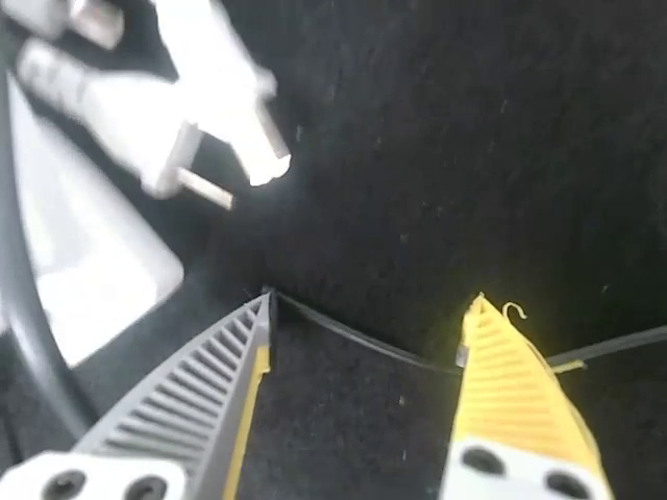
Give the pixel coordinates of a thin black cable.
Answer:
(345, 332)

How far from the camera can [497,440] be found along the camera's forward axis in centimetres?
8.1

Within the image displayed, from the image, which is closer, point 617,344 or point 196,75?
point 196,75

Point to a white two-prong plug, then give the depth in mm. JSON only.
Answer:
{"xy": [198, 99], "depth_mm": 93}

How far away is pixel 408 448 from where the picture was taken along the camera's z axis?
0.130m

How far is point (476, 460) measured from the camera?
0.248 ft

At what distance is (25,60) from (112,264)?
0.047m

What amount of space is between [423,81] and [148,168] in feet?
0.204

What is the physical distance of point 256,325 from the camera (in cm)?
11.0

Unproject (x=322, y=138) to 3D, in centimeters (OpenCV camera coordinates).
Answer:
(0.0, -2.4, 10.8)

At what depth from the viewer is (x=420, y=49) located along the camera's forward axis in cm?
10.3

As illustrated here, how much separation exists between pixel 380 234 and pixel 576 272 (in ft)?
0.161

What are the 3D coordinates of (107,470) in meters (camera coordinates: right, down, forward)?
(-0.031, 0.033, 0.070)

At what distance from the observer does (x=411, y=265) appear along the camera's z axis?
4.56 inches

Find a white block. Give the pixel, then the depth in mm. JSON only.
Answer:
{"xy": [84, 271], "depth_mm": 95}

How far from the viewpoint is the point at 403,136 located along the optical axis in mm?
108

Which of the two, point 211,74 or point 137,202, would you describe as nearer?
point 211,74

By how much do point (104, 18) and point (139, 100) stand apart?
19 mm

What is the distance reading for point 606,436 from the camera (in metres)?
0.130
